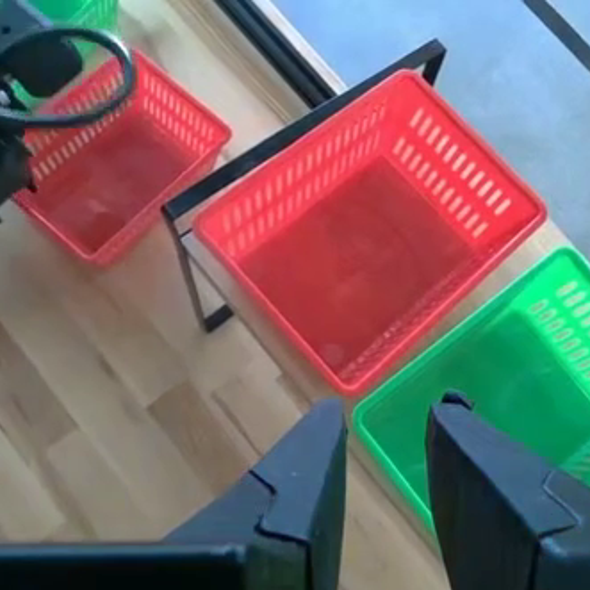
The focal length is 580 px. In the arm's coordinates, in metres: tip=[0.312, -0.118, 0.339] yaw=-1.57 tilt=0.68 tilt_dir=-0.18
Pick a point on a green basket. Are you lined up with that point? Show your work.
Green basket: at (539, 403)
Spot straight below the gripper: (283, 486)
Error right in the image ≈ 0.140 m
Error up in the image ≈ 0.043 m
Image right, in the arm's axes = (cos(yaw), sin(yaw)) = (cos(-1.57), sin(-1.57)) = (0.001, -1.000)
Image up, in the arm's axes = (-sin(yaw), cos(yaw)) = (1.000, 0.001)
Move = error right · image right + error up · image up = 0.140 · (0.001, -1.000) + 0.043 · (1.000, 0.001) = (0.043, -0.140) m
New position = tip + move = (0.312, -0.118) + (0.043, -0.140) = (0.355, -0.258) m
Distance to move = √(0.043² + (-0.140)²) = 0.146 m
Lined up (within 0.02 m)? 0.146 ≥ 0.02, so no
